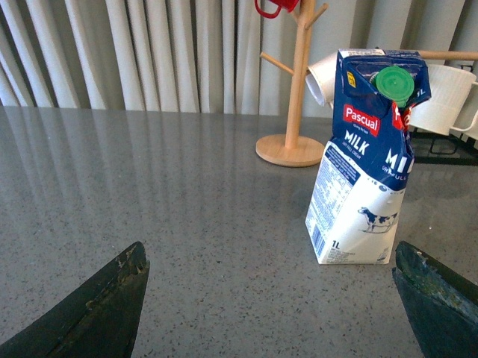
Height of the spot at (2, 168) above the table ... 0.0 centimeters
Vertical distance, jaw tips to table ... 14.7 centimeters
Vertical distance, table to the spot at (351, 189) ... 8.8 centimeters
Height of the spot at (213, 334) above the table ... 0.0 centimeters
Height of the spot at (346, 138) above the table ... 11.9 centimeters
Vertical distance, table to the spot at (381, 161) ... 12.1 centimeters
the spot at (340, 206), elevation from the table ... 6.8 centimeters
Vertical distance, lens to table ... 21.4 centimeters
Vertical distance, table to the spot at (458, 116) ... 8.7 centimeters
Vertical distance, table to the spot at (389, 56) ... 19.2 centimeters
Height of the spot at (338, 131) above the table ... 12.2 centimeters
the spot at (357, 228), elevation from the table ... 5.6 centimeters
